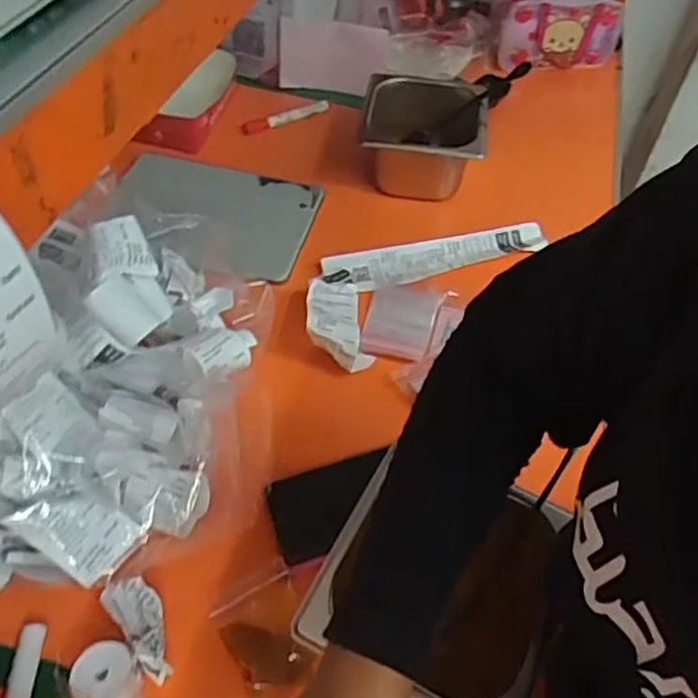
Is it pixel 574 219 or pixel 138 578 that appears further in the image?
pixel 574 219

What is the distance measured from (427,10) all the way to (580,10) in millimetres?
260

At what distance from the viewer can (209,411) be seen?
0.64 meters

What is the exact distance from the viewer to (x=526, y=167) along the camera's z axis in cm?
139.4

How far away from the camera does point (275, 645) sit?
548 millimetres

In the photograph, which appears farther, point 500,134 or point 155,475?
point 500,134

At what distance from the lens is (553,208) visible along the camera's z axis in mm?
1517

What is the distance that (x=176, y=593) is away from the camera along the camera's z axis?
553 mm

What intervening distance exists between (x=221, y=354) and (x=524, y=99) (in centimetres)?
87.3

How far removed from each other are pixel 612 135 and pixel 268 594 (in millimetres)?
1223

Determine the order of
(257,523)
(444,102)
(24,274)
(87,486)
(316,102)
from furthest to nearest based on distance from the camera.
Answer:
(316,102) → (444,102) → (257,523) → (87,486) → (24,274)

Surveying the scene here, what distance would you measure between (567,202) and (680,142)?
28.8cm

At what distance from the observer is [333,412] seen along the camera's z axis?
68.0 cm

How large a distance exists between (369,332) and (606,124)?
923 millimetres

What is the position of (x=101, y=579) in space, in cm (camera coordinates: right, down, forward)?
(-18.8, 17.5, 52.9)

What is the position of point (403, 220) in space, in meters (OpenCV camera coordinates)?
(0.117, -0.274, 1.408)

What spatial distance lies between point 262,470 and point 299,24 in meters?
0.70

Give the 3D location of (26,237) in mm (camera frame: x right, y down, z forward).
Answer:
(-152, -53, 324)

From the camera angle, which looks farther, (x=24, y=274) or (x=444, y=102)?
(x=444, y=102)

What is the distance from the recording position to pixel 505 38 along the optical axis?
3.623 feet

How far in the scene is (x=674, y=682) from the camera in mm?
279

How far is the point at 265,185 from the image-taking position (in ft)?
2.94

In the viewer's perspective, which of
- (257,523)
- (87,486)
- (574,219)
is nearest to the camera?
(87,486)
